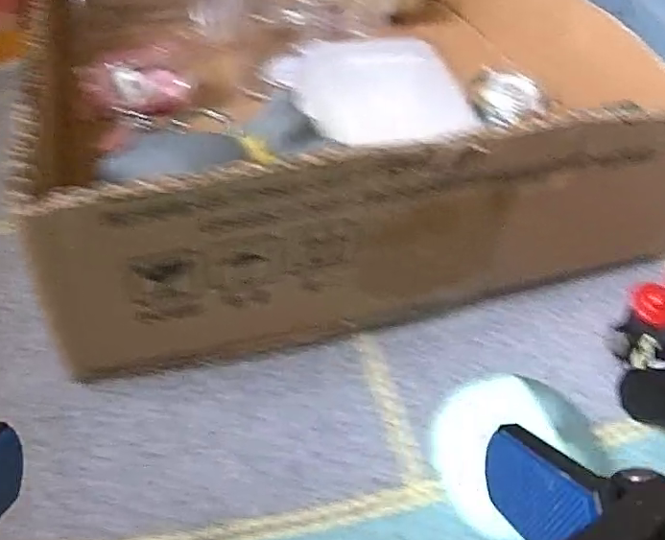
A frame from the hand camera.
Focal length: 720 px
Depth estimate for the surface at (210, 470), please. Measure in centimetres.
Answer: 21.2 cm
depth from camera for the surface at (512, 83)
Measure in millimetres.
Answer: 329 mm
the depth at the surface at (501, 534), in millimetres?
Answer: 191 mm
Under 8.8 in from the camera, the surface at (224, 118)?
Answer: no
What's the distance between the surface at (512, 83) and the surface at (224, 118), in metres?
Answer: 0.138 m
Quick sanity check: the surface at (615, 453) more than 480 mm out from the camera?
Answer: no
